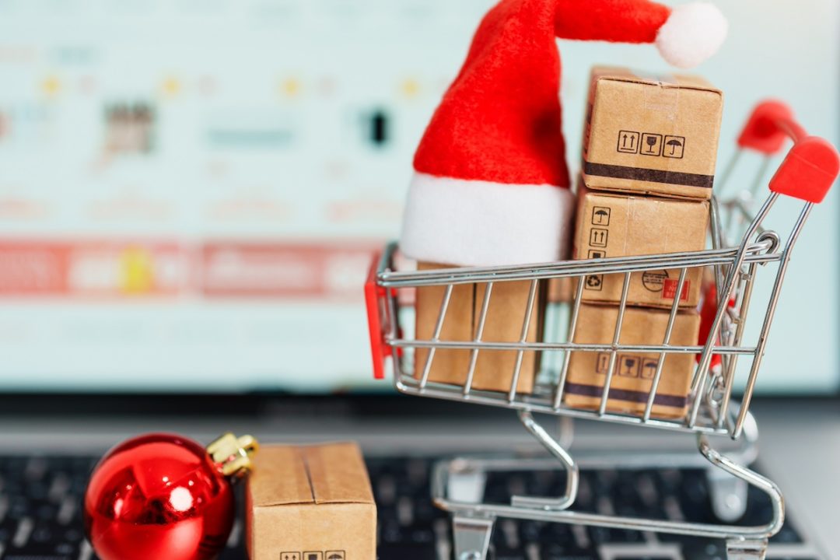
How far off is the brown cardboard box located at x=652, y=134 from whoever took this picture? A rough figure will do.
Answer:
34 centimeters
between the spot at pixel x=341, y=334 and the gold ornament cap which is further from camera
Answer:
the spot at pixel x=341, y=334
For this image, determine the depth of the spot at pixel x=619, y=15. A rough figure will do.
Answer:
34 centimeters
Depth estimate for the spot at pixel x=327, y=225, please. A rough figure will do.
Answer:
48 centimeters
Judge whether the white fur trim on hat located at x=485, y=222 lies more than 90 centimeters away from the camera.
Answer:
no
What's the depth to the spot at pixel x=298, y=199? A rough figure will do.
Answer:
47 centimeters
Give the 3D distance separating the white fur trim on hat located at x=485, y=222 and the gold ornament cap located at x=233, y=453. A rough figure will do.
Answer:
9 centimeters
